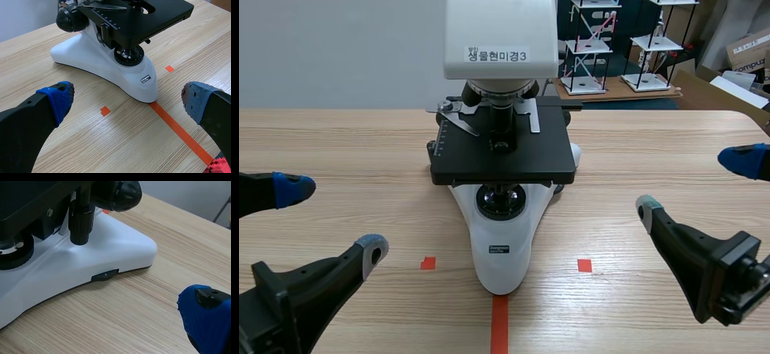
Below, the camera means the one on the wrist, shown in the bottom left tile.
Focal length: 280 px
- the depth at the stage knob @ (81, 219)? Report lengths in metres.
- 0.290 m
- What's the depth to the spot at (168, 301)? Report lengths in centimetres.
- 39.5 cm
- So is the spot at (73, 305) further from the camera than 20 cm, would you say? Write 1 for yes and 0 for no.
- 1
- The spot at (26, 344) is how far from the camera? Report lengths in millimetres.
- 314 mm
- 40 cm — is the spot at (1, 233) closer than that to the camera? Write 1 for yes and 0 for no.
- 1
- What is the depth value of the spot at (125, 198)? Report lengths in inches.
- 12.7 in
